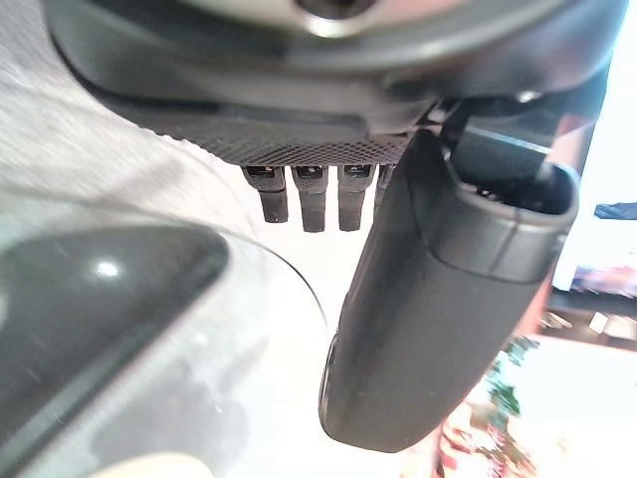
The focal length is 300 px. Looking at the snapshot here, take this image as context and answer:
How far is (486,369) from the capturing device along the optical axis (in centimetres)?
6.6

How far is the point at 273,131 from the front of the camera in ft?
0.202

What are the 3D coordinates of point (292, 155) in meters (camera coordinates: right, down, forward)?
(-0.012, -0.030, 0.092)

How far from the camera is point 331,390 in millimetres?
86

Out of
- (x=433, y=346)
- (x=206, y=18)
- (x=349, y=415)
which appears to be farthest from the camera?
(x=349, y=415)

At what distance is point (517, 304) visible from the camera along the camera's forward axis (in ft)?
0.180

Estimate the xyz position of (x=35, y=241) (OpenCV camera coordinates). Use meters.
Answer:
(-0.174, -0.007, 0.176)

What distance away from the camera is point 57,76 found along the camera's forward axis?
18.6 centimetres

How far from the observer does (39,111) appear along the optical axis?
0.577 ft

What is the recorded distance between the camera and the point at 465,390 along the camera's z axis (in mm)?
70

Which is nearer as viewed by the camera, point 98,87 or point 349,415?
point 98,87

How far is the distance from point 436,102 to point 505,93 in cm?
1.0

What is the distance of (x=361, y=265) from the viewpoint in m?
0.071

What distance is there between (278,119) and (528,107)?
0.141 feet

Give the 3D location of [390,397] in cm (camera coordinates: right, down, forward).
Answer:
(1.5, 3.6, 7.5)

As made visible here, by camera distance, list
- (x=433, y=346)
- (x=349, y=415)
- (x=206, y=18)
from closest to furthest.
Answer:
(x=206, y=18) < (x=433, y=346) < (x=349, y=415)

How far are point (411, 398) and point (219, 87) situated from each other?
0.254 feet

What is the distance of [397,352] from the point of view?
0.065 metres

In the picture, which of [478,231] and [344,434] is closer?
[478,231]

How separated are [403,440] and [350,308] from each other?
46mm

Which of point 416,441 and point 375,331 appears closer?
point 375,331

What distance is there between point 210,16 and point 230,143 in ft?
0.128

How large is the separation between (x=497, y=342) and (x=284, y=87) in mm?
62
